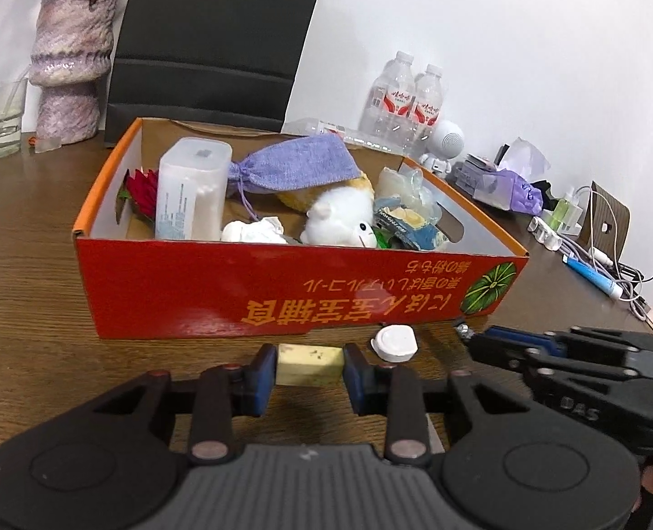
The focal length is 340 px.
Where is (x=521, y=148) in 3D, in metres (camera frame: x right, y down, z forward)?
(0.403, -0.238, 0.584)

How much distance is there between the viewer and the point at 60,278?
0.606ft

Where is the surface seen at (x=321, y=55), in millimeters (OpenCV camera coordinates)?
(-5, -368, 515)

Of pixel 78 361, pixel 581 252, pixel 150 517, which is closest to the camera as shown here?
pixel 150 517

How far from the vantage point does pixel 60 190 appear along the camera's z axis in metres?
0.272

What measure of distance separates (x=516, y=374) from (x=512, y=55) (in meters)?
0.727

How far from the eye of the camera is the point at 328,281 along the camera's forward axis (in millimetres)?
189

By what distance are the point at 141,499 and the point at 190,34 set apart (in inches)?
18.92

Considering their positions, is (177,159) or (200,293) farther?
(177,159)

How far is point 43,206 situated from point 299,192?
0.263m

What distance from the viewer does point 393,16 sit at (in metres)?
0.493

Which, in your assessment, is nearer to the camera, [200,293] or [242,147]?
[200,293]

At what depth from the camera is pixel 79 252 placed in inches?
4.90

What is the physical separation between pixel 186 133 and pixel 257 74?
16.3cm

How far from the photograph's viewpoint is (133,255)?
13.6 cm

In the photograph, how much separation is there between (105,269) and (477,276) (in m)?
0.246

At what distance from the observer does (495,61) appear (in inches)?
23.27

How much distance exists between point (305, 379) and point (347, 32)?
584 mm

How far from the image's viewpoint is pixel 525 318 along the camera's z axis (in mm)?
324

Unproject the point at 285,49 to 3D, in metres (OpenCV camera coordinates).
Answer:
(-0.052, -0.294, 0.393)

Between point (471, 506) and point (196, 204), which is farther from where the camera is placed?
point (196, 204)

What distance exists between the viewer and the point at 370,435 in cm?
16.8

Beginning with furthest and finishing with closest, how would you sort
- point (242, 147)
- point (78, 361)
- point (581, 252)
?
point (581, 252)
point (242, 147)
point (78, 361)
